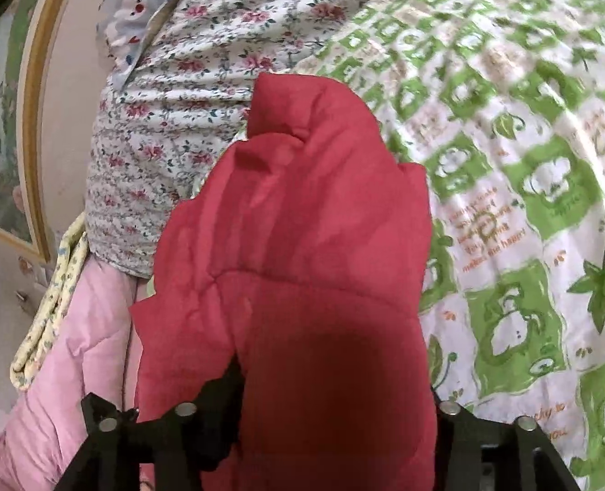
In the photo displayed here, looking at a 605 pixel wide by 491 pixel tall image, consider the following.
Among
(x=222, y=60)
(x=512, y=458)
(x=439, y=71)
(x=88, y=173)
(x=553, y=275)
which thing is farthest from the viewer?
(x=88, y=173)

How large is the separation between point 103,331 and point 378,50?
927 millimetres

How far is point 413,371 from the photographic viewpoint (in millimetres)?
75

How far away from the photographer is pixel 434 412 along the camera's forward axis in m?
0.067

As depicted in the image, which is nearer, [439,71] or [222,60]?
[439,71]

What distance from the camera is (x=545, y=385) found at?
57 mm

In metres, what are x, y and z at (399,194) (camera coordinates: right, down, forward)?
(0.044, -0.024, 0.122)

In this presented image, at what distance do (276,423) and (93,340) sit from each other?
85.0 cm

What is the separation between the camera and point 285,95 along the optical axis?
149 millimetres

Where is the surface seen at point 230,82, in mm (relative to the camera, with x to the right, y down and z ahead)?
(-128, -290, 423)

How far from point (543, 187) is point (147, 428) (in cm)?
17.6

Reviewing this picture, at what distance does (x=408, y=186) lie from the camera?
127mm

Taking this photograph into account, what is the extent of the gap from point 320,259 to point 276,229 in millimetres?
29

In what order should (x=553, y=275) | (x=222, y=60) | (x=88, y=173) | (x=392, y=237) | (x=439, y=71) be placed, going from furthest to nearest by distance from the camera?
(x=88, y=173), (x=222, y=60), (x=439, y=71), (x=392, y=237), (x=553, y=275)

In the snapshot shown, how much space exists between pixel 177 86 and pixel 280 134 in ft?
1.377

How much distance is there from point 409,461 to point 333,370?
0.118 feet

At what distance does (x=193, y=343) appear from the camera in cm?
12.1

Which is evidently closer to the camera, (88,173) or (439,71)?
(439,71)

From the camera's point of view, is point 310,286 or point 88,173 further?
point 88,173

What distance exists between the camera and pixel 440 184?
0.141m

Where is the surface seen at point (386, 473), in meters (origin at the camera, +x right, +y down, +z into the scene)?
(0.022, 0.059, 0.053)

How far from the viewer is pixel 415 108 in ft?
0.608

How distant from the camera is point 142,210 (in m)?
0.637
